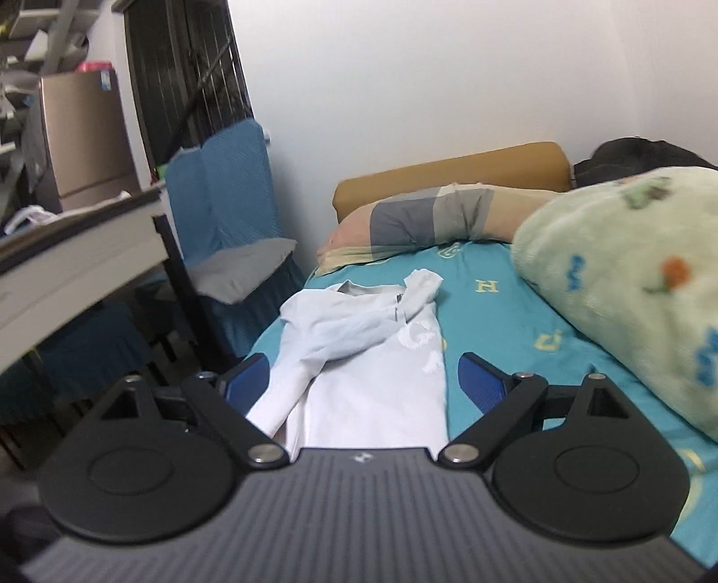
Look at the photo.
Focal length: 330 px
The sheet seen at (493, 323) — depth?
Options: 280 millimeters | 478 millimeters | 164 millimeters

478 millimeters

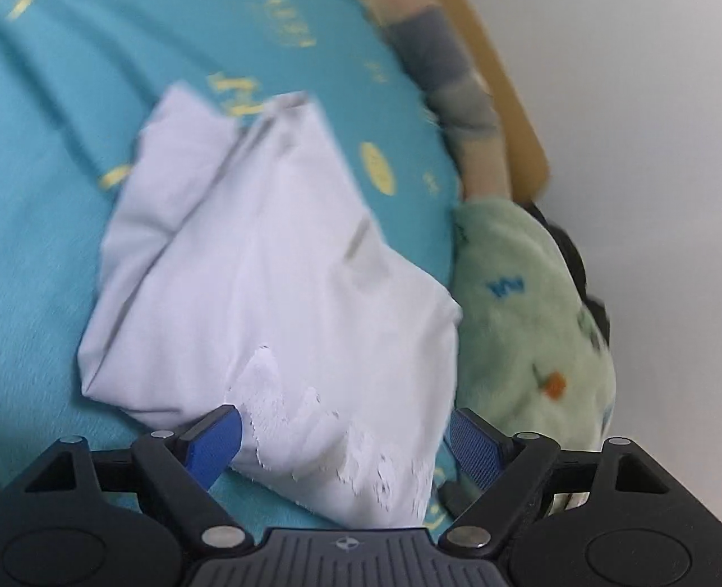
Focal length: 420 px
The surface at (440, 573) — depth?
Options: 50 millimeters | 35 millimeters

50 millimeters

